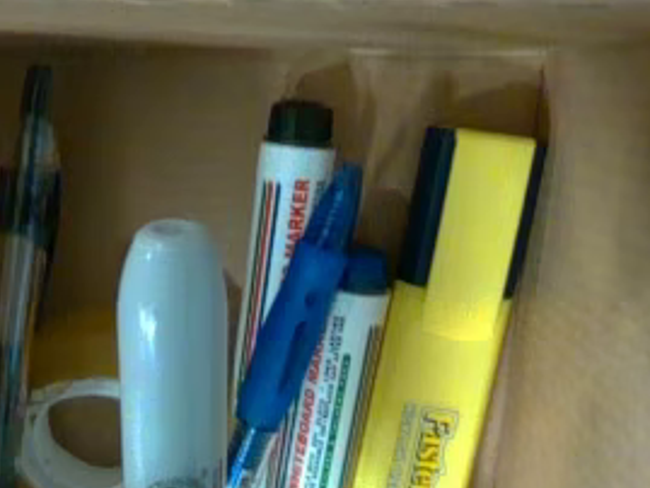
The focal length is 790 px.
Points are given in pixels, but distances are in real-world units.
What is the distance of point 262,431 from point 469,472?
2.01 inches

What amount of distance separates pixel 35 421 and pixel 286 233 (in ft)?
0.239

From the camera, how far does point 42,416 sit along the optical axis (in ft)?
0.570

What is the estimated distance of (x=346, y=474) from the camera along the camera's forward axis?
7.22 inches

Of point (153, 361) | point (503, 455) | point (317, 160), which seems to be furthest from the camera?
point (503, 455)

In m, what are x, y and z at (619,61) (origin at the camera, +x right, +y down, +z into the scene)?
(0.051, -0.032, 0.151)

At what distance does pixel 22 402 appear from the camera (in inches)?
6.62

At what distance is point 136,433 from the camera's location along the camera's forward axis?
8.0cm

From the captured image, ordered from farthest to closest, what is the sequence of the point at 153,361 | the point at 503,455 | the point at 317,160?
the point at 503,455 > the point at 317,160 > the point at 153,361

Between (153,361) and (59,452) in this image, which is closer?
(153,361)

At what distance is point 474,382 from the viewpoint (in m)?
0.182

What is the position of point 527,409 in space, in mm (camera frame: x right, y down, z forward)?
(44, 37, 185)

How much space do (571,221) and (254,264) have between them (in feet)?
0.212

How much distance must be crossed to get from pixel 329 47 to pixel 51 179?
6.6 cm

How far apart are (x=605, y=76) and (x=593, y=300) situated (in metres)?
0.041

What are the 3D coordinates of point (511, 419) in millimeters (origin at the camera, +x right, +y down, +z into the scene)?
(42, 41, 192)

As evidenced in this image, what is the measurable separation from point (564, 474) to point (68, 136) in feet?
0.416

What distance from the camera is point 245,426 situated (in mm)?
172

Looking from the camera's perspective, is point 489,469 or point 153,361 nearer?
point 153,361

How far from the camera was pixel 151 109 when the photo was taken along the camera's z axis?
0.174 m

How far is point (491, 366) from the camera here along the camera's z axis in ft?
0.597

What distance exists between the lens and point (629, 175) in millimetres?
146

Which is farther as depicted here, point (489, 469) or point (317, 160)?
point (489, 469)
